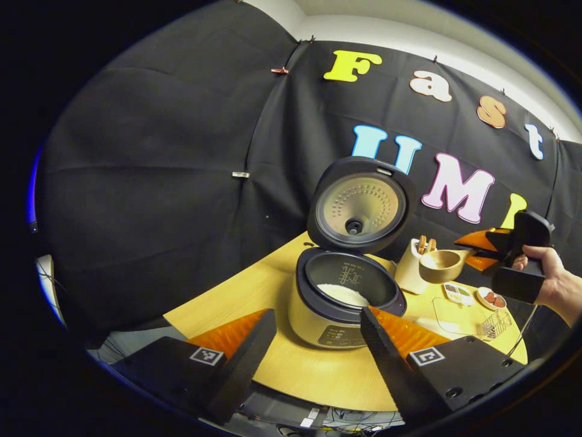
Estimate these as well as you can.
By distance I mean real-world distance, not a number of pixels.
d(the point at (282, 252), the point at (484, 190)):
1.08 m
the point at (320, 264) range from camera:
0.44 m
the point at (468, 241) distance from the point at (223, 135):
0.97 m
the point at (223, 135) depth from viewpoint:
0.79 m
the point at (484, 190) range from camera:
0.62 m
the point at (251, 223) range from camera:
1.06 m
the point at (320, 264) ↔ the point at (251, 223) distance:
0.69 m
